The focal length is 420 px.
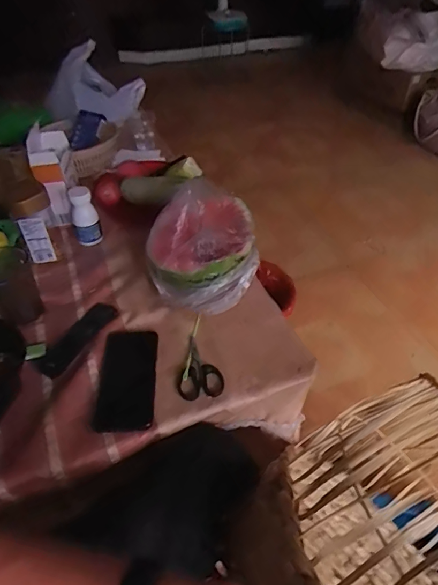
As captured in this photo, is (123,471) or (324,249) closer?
(123,471)

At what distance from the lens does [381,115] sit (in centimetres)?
194.3

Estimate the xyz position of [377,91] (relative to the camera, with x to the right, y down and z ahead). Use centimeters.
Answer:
(73.5, -92.8, 195.0)

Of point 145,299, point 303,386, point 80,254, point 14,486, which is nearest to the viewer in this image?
point 14,486

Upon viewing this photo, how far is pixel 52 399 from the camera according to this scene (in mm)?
572

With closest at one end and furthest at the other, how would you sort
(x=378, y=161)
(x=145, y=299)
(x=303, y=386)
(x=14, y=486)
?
(x=14, y=486), (x=303, y=386), (x=145, y=299), (x=378, y=161)

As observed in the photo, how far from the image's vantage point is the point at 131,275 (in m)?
0.764

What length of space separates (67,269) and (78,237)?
0.075 m

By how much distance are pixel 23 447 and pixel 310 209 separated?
1322mm

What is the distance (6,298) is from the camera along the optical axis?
0.647 m

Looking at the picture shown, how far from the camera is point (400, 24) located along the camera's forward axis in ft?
5.992

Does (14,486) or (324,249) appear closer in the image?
(14,486)

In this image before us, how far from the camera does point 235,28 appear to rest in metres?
2.309

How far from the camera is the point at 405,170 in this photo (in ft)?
5.981

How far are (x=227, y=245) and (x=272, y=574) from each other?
0.400m

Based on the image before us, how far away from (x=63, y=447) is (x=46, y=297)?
28.6 cm

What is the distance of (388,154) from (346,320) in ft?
3.184

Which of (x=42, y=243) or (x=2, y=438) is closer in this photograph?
(x=2, y=438)

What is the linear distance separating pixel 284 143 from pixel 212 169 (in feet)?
1.070

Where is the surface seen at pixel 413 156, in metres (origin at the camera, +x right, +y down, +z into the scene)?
(0.873, -0.609, 1.891)

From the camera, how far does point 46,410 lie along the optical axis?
0.560 meters

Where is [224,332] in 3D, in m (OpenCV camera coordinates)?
(0.008, 0.063, 0.673)

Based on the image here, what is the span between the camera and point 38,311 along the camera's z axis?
685mm
